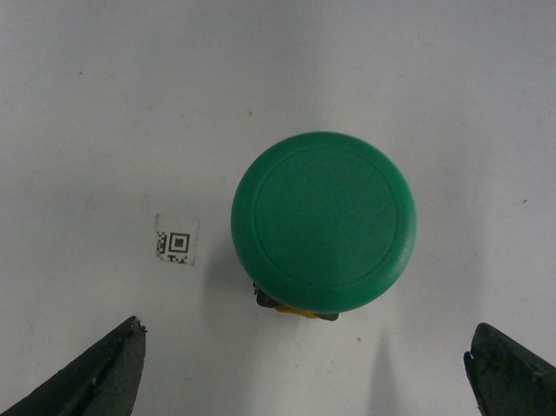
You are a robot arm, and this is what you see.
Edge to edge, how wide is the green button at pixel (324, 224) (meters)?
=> 0.041
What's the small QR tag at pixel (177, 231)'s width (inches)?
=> 0.6
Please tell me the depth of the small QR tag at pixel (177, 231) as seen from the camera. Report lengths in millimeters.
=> 158
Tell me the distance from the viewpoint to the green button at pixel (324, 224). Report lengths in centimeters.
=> 8.5
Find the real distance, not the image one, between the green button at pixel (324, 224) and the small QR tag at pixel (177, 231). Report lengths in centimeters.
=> 8.8
